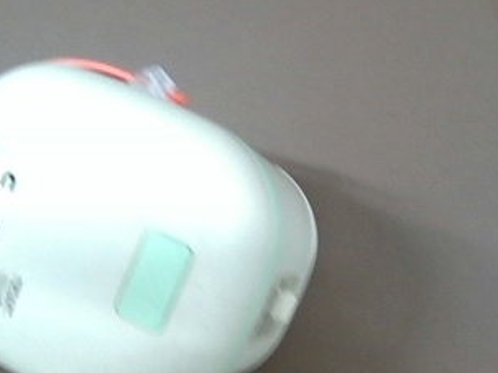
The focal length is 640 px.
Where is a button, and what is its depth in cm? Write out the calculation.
Pixel: (153, 281)
Endpoints: (134, 324), (173, 237)
Apparent size = √((173 - 134)² + (324 - 237)²) = 95 px
Physical size ≈ 4.6 cm
Depth = focal length · physical size / apparent size = 640 · 4.6 / 95 = 31.0 cm
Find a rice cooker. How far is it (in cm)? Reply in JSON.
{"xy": [109, 258], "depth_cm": 29.9}
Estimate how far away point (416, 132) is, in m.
0.444
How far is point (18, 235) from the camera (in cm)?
30.9
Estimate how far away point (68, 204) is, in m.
0.302
